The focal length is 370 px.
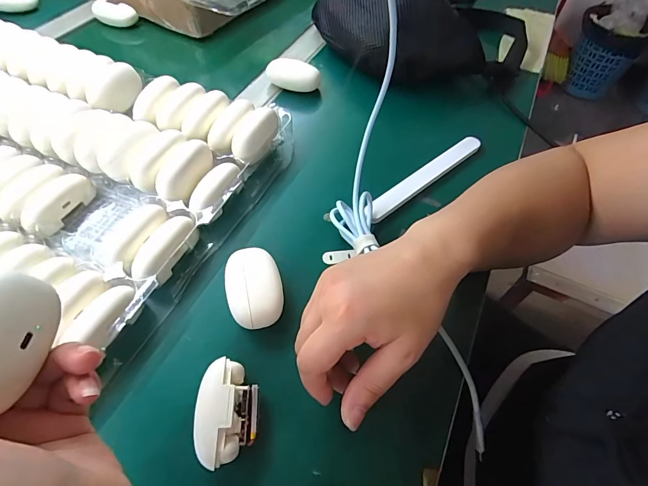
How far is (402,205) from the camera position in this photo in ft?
1.213

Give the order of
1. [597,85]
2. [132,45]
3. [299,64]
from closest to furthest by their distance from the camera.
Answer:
[299,64], [132,45], [597,85]

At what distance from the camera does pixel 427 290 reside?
224 millimetres

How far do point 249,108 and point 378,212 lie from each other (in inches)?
6.90

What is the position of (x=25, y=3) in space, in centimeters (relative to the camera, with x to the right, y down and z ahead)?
(-45.0, -36.1, 55.3)

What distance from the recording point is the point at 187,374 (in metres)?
0.270

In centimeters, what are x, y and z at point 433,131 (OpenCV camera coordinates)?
(13.8, -14.1, 46.3)

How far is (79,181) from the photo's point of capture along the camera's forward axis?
1.128 feet

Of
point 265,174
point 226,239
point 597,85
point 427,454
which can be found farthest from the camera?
point 597,85

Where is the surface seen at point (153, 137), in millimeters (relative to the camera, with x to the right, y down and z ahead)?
(-164, -102, 354)

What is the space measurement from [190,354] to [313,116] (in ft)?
1.018

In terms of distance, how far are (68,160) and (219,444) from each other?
305 millimetres

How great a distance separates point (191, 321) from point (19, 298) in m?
0.126

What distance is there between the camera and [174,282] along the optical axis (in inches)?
12.05

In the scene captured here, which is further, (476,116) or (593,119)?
(593,119)

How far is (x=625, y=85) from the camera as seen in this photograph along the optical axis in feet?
4.572

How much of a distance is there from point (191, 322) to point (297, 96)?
31.1cm

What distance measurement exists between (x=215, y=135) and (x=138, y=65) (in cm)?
36.7

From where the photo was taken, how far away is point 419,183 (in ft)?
1.230

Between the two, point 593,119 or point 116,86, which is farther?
point 593,119

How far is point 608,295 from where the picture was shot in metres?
0.586

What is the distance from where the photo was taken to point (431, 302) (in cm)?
22.4

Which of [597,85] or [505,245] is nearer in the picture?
[505,245]
